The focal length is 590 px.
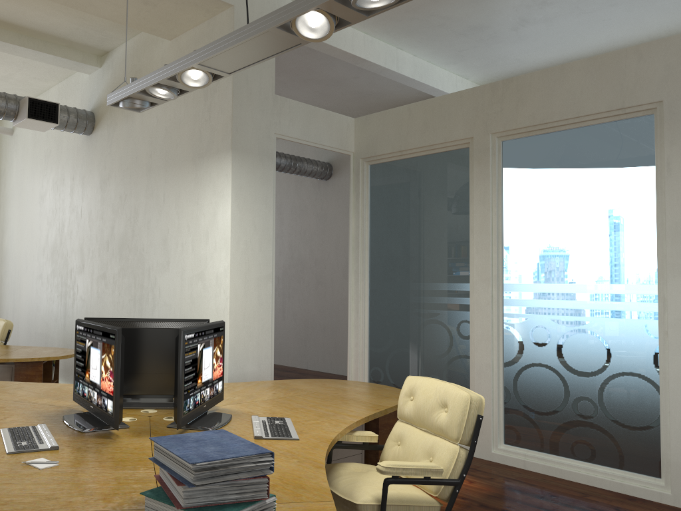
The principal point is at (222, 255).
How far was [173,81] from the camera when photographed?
157 inches

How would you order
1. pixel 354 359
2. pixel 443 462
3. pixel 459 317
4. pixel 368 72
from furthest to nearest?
pixel 368 72 > pixel 354 359 > pixel 459 317 > pixel 443 462

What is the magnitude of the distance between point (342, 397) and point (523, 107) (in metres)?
3.08

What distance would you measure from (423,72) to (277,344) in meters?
5.88

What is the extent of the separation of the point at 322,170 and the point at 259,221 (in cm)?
514

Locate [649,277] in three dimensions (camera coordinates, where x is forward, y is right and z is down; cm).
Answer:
(445, 322, 17)

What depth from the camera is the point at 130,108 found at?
183 inches

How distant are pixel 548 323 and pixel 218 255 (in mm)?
2910

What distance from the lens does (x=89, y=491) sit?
2196 mm

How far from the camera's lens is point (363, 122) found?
6512 mm

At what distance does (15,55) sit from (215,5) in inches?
118

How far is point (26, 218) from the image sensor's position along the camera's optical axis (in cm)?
940

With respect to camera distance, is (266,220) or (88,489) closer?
(88,489)

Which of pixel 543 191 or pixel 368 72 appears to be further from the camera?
pixel 368 72

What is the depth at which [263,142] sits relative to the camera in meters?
5.72

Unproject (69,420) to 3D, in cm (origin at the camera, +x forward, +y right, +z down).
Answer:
(327, -85, 91)

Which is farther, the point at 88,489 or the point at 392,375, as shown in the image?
the point at 392,375

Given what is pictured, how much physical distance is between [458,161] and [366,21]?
77.3 inches

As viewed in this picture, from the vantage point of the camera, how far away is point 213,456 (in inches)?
74.5

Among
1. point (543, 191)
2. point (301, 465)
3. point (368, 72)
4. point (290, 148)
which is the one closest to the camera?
point (301, 465)

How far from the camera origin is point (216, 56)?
3545 mm

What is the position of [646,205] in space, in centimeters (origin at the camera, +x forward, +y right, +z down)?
(449, 323, -38)

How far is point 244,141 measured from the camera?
5.57 m
